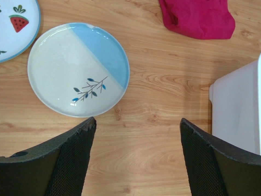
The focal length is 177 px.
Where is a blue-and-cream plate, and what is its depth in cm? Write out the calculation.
Pixel: (78, 69)
Edge pixels: (27, 70), (129, 70)
Span in pixels = 129 − 27 = 102 px
Real span ≈ 21.0 cm
Distance = focal length × real span / span in pixels = 177 × 21.0 / 102 = 36.4 cm
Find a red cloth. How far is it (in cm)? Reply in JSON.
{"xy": [198, 16], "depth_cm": 46.6}
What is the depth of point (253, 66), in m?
0.340
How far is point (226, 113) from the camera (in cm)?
40.7
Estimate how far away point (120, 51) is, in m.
0.413
